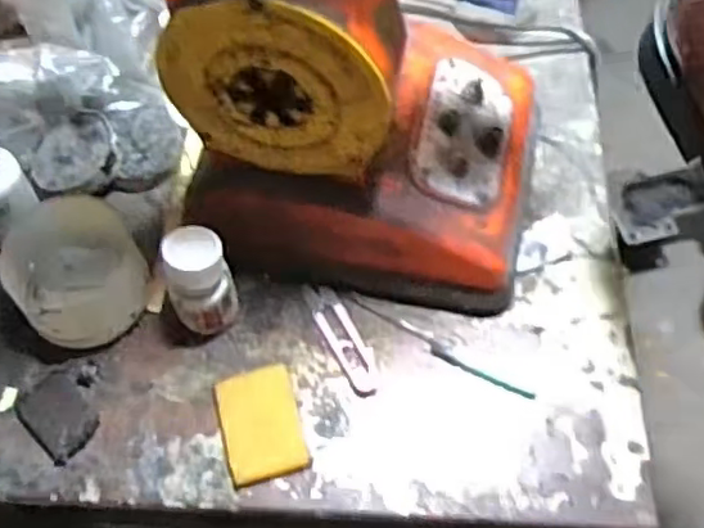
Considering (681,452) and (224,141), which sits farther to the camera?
(681,452)

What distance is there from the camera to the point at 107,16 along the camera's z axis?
0.58m

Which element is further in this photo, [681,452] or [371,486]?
[681,452]

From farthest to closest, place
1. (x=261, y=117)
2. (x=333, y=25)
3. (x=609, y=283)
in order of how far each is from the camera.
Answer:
(x=609, y=283) > (x=261, y=117) > (x=333, y=25)

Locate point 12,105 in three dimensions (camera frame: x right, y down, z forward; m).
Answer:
(-0.262, -0.122, 0.570)

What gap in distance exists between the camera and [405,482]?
478mm

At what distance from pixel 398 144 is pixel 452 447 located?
0.20 meters

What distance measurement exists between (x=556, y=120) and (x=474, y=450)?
275 millimetres

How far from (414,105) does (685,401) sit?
1.930 feet

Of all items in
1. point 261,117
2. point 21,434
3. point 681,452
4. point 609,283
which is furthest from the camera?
point 681,452

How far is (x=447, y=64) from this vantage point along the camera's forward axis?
0.53 meters

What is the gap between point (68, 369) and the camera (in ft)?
1.70

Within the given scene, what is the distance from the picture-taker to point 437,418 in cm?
50.2

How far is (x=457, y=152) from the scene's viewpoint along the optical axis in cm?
50.4

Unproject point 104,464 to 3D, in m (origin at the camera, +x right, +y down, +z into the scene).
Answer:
(-0.161, 0.130, 0.485)

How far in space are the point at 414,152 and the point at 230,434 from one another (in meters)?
0.22

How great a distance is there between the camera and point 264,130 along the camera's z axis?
0.45 meters

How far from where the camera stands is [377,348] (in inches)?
20.73

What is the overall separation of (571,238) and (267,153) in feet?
0.75

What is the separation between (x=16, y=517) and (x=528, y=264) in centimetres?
56.1

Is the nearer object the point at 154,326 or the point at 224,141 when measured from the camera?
the point at 224,141

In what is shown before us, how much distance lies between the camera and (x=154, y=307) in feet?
1.77

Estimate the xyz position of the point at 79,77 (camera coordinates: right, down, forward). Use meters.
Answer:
(-0.206, -0.141, 0.561)
